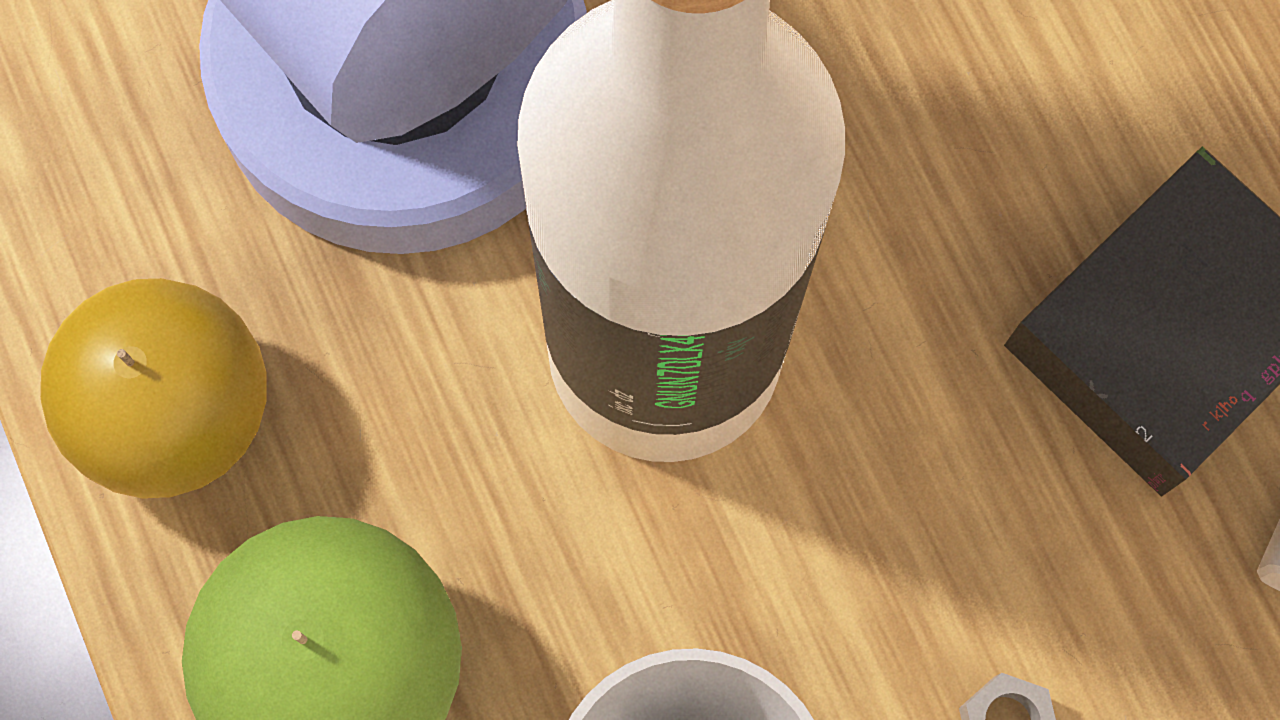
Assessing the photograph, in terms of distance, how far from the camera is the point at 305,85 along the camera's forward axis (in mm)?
499

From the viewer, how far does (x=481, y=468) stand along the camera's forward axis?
617mm

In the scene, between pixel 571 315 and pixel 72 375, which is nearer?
pixel 571 315

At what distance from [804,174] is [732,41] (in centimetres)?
6.8

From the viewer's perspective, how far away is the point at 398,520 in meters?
0.612

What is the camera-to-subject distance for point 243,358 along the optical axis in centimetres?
57.8

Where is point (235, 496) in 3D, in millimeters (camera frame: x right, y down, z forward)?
(-128, 43, 614)

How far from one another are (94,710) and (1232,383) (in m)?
0.887

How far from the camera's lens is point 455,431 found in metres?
0.620

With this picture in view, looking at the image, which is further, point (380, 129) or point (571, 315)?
point (380, 129)

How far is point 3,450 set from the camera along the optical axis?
130.8 centimetres

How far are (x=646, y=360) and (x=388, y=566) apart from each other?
0.105 m

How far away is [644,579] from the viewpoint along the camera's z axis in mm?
608

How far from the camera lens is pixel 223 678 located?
0.532 metres

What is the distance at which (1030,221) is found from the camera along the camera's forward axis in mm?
639

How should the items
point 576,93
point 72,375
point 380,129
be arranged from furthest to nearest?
1. point 72,375
2. point 380,129
3. point 576,93

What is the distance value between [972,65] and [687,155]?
277 millimetres

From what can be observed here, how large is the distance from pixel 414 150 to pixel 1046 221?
0.209 meters

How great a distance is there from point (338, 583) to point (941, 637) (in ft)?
0.630

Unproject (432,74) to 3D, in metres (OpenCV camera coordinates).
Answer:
(-0.056, -0.077, 0.523)

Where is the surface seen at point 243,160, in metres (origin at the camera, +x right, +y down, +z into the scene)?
(-0.125, -0.063, 0.609)

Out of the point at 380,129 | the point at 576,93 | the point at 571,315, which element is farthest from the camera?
the point at 380,129

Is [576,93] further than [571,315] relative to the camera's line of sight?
No
